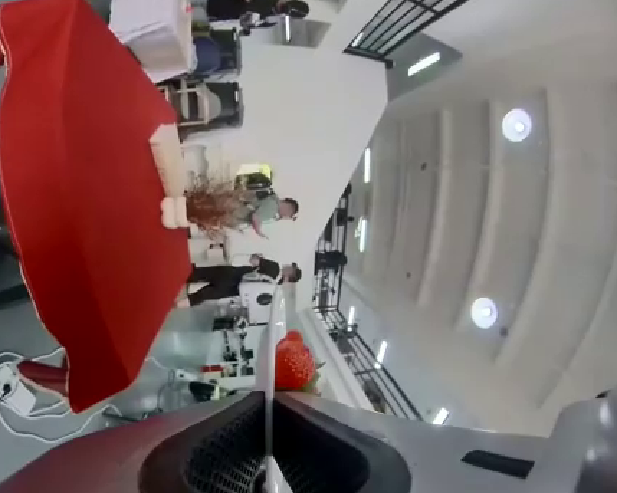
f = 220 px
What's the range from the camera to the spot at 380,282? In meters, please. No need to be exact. It's roughly 6.75 meters from the lens.
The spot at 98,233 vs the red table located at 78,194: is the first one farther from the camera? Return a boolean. true
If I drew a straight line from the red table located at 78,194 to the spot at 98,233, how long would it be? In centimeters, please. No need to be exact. Approximately 7 centimeters.
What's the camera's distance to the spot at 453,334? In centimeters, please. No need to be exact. Its depth is about 467 centimeters.
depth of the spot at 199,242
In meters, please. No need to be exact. Depth: 2.92 meters.
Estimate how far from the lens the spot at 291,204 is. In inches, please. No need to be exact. Around 102 inches.
